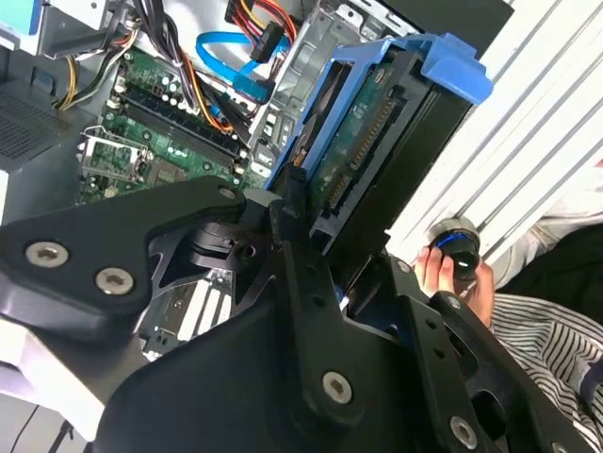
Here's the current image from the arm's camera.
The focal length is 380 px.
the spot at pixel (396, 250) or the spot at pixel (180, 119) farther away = The spot at pixel (396, 250)
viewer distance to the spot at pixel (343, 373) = 6.6 cm
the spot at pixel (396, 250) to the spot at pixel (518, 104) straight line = 23.2 cm
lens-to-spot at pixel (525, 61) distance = 39.1 cm
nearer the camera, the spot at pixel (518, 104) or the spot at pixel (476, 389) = The spot at pixel (476, 389)
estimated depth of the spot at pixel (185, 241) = 10.3 cm
